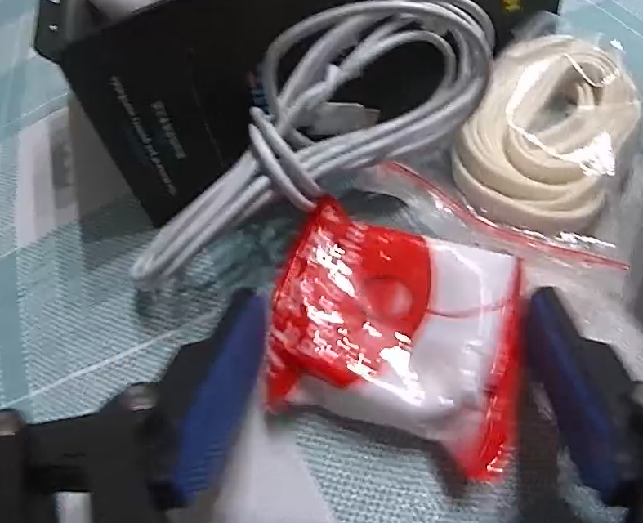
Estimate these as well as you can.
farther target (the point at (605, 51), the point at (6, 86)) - The point at (6, 86).
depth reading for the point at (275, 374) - 0.117 m.
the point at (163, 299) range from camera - 0.151 m.
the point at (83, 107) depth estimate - 0.118 m.
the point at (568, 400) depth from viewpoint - 0.085 m.
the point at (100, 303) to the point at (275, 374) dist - 0.072 m.
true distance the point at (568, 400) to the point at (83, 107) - 0.132 m.
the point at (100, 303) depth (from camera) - 0.154 m.
